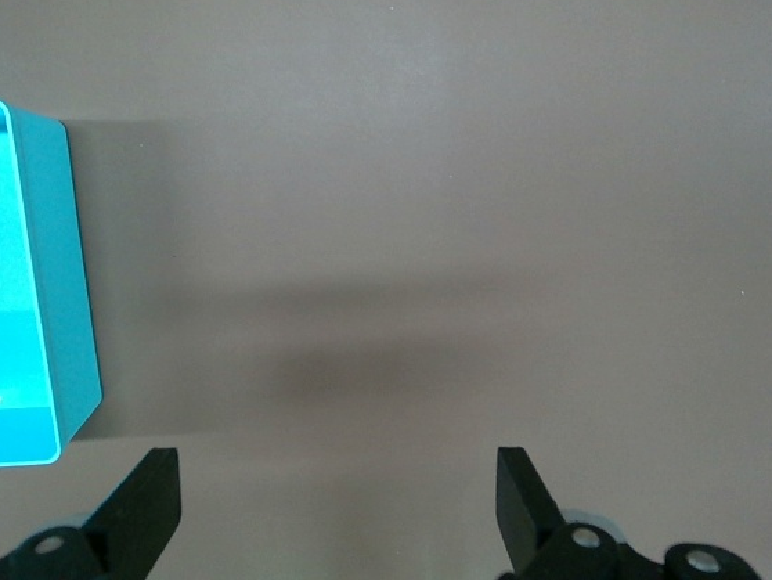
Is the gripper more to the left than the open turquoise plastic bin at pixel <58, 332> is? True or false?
false
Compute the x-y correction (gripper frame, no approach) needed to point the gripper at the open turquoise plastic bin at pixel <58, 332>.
11.0 in to the left; 1.5 in down
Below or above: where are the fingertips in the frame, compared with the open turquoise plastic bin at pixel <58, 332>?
below
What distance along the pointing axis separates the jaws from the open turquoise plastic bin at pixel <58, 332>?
12.6 in
